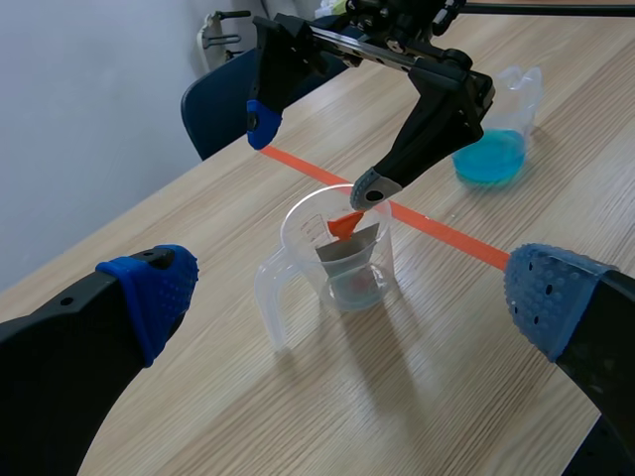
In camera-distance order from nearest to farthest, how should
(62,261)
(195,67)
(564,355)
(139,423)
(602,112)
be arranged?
(564,355) → (139,423) → (602,112) → (62,261) → (195,67)

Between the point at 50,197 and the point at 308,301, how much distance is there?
38.27 inches

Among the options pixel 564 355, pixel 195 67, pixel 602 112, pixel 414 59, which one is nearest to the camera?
pixel 564 355

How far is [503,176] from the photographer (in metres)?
0.42

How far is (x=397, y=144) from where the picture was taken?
0.665ft

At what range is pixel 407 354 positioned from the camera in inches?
12.62

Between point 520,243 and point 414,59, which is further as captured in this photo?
point 520,243

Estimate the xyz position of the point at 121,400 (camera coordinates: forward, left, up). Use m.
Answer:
(0.364, 0.187, -0.145)

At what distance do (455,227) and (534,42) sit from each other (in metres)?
0.44

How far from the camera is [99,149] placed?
1370 millimetres

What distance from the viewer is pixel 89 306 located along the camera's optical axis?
7.6 cm

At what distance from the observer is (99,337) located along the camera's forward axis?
0.08 metres

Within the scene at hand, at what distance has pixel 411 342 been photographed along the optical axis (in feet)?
1.07

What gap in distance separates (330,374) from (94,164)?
129.1 centimetres

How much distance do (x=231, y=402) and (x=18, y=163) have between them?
3.319 feet

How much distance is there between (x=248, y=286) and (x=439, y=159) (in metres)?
0.27

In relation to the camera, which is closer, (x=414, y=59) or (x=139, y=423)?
(x=414, y=59)

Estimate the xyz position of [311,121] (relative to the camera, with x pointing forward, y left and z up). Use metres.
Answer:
(0.642, 0.015, 0.206)

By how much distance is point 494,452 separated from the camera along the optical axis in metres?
0.26

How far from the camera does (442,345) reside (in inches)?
12.50

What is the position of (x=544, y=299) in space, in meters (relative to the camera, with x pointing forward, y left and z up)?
(0.087, -0.050, -0.012)

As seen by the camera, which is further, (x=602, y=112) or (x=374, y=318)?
(x=602, y=112)

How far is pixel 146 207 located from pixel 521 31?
0.69 metres
